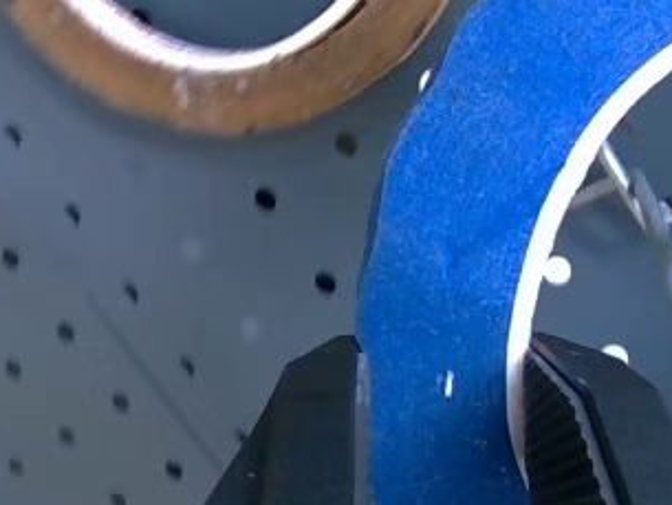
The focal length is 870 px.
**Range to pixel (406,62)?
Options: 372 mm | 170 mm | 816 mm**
170 mm

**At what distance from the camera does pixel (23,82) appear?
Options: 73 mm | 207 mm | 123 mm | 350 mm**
207 mm

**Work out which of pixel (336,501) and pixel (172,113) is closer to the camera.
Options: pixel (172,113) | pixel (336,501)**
pixel (336,501)

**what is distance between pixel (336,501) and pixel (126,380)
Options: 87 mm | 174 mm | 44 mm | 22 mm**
174 mm

